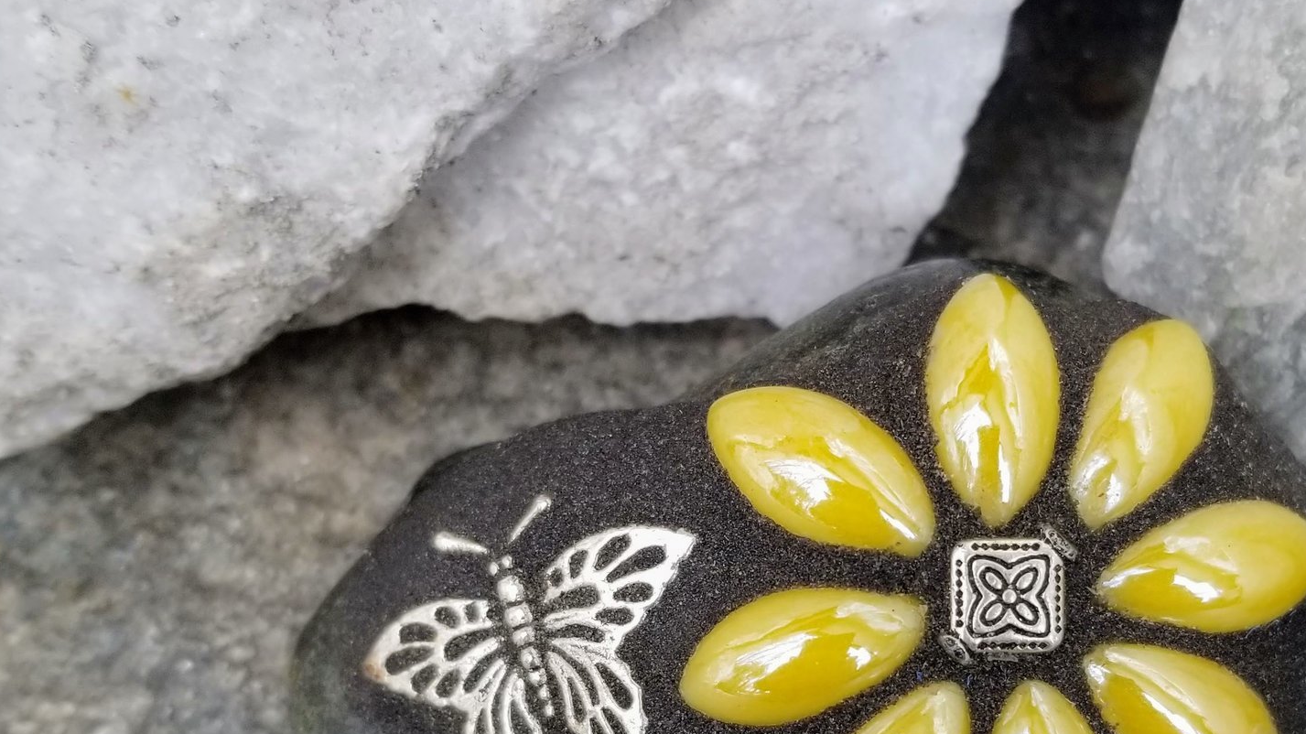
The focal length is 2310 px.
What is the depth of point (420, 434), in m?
0.250
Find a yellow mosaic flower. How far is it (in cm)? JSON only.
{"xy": [1002, 604], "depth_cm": 20.6}
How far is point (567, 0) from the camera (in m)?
0.212
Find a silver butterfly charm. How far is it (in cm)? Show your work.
Location: (537, 658)
Endpoints: (463, 721), (692, 535)
Size in the image = √((692 - 463)² + (721 - 535)²) = 295 px
Physical size ≈ 2.7 cm
Distance = focal length × physical size / size in the image = 2310 × 2.7 / 295 = 21.1 cm
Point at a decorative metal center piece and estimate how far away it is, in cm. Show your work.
Location: (1006, 595)
Endpoints: (956, 545), (1057, 646)
Size in the image = √((1057 - 956)² + (646 - 545)²) = 143 px
Physical size ≈ 1.3 cm
Distance = focal length × physical size / size in the image = 2310 × 1.3 / 143 = 21.0 cm
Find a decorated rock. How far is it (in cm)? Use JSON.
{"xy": [847, 648], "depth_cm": 20.5}
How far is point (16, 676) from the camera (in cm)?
23.3
